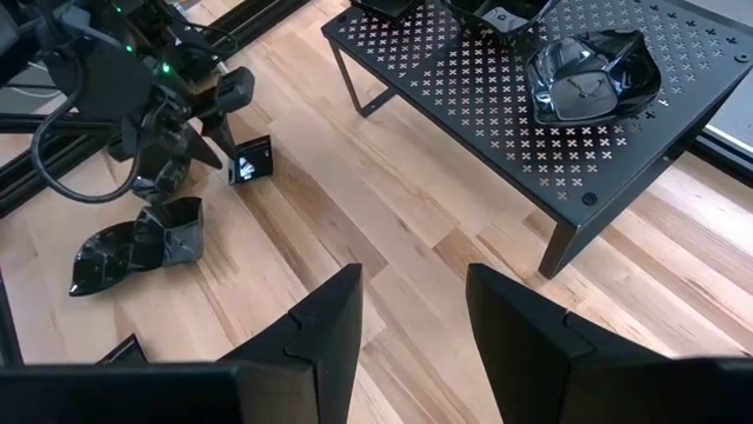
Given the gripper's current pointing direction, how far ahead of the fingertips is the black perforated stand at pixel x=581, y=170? Approximately 17.4 centimetres.
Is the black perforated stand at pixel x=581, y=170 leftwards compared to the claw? no
